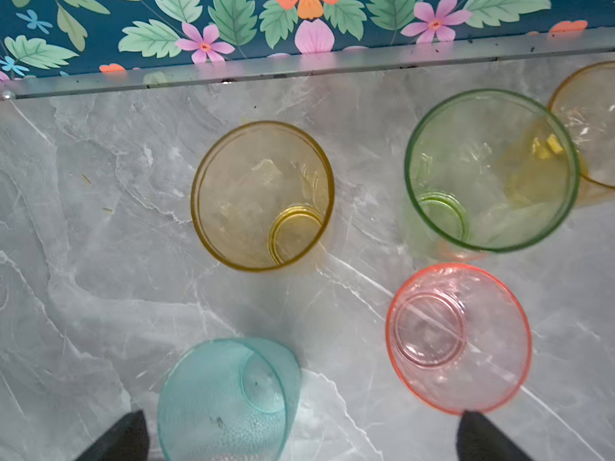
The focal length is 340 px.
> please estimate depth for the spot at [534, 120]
7.4 inches
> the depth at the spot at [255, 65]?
15.6 inches
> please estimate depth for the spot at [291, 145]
8.3 inches
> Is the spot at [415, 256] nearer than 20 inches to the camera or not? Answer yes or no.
yes
